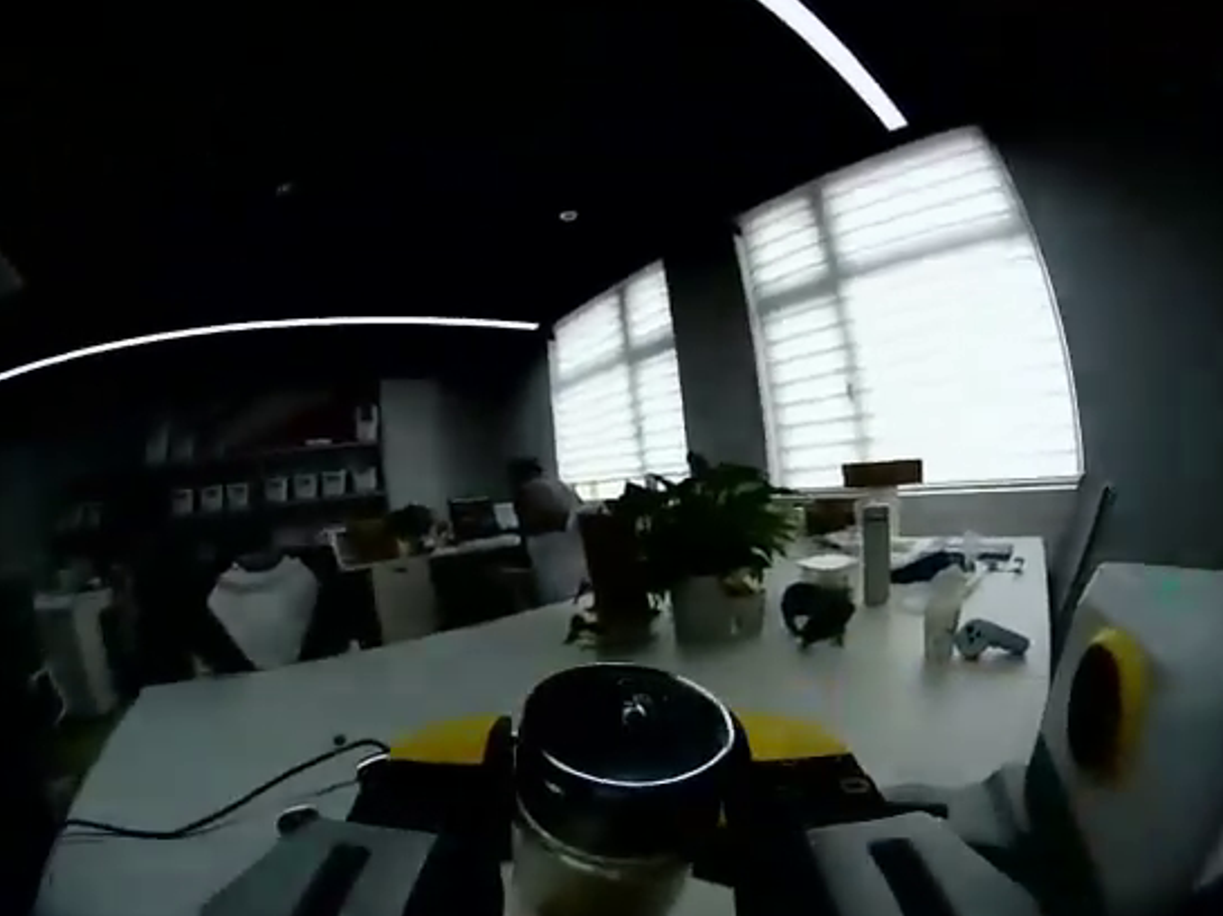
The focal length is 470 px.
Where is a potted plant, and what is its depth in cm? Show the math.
Location: (712, 530)
Edge pixels: (690, 474), (758, 629)
Span in pixels = sqrt((758 - 690)^2 + (629 - 474)^2) = 169 px
Actual span ≈ 33.2 cm
Depth = focal length * actual span / span in pixels = 470 * 33.2 / 169 = 92.3 cm
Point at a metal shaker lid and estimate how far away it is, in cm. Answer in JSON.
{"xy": [622, 744], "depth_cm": 9.1}
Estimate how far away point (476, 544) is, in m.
2.991
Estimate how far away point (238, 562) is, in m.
0.894
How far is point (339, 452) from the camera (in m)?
4.245
